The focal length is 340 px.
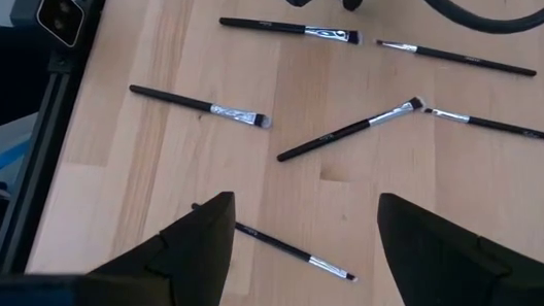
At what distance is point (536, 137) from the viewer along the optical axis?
0.273m

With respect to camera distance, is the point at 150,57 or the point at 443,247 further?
the point at 150,57

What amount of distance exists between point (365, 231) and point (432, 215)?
0.614 ft

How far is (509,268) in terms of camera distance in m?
0.061

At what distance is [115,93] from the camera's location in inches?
12.46

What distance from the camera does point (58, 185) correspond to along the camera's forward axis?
29.7cm

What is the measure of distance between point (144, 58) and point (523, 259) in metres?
0.331

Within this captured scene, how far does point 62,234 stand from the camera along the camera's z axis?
285mm

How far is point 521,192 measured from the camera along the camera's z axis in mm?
263

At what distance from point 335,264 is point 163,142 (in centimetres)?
17.9

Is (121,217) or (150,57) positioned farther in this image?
(150,57)

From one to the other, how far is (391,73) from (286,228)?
0.166 metres

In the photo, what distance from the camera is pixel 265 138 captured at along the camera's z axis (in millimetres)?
292

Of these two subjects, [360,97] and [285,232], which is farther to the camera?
[360,97]

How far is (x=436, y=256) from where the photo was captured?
0.241ft

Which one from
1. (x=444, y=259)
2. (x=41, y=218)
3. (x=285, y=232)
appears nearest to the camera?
(x=444, y=259)

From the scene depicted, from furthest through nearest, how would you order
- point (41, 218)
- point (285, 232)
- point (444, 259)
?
point (41, 218) → point (285, 232) → point (444, 259)

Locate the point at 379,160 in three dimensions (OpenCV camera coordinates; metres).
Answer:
(0.091, 0.006, 0.279)

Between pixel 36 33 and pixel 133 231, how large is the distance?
0.189 metres

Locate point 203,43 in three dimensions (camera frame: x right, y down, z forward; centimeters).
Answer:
(-6.6, -10.5, 32.3)

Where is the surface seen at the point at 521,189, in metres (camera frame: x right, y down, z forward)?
(0.202, 0.029, 0.264)

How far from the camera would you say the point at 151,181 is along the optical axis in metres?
0.291
